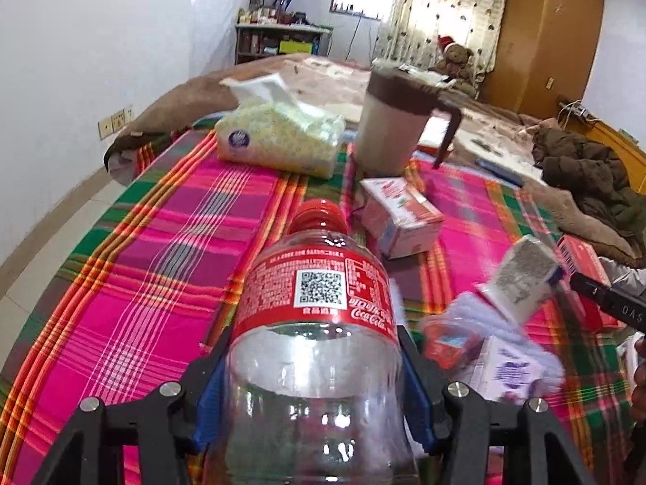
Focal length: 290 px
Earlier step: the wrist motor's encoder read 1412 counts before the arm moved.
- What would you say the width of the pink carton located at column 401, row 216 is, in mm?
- Approx. 72 mm.
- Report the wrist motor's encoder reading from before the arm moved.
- The encoder read 1412 counts.
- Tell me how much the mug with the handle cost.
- Can't tell from the photo
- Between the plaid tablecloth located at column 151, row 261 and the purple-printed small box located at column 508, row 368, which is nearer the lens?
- The purple-printed small box.
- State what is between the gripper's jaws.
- The gripper is holding a clear plastic bottle with a label around it.
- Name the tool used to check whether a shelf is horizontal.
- A spirit level
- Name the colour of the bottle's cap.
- Red
